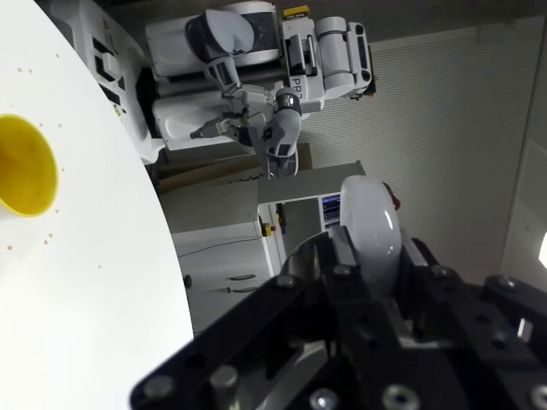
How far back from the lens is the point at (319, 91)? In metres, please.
Depth: 1.73 metres.

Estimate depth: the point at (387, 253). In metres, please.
Somewhere near 0.14 metres.

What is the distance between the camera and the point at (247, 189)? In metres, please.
2.52 metres from the camera.

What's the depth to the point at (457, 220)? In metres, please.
The point at (457, 220) sits about 2.87 metres away.

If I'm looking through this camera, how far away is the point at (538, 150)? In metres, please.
Its depth is about 2.19 metres.

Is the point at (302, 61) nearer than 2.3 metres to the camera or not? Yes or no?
yes

